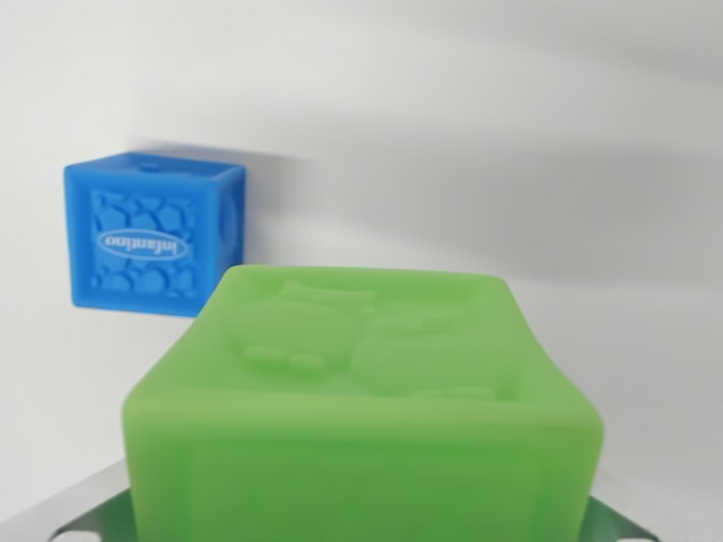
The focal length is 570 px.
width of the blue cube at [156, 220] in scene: 6.7 cm
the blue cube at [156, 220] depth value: 20.6 cm
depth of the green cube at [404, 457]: 7.0 cm
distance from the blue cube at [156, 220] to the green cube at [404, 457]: 16.4 cm
